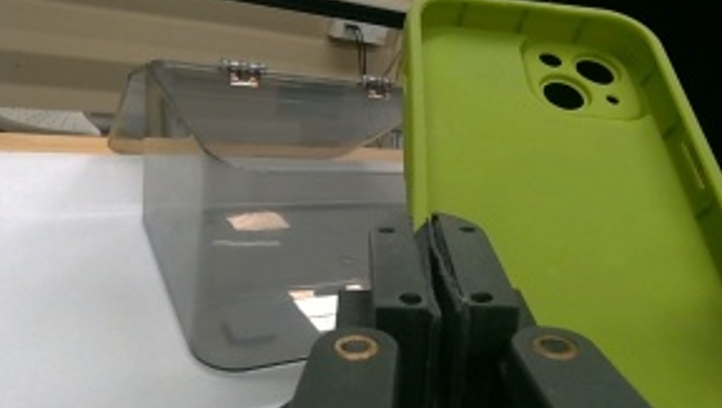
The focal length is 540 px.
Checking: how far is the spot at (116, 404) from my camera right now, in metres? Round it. About 0.21 m.
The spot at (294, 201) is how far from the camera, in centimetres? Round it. 21 cm, roughly.
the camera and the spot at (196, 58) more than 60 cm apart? yes
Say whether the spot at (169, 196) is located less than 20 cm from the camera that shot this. no
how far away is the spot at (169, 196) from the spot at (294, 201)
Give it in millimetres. ~87 mm
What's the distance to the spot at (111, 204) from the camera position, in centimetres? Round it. About 35 cm.
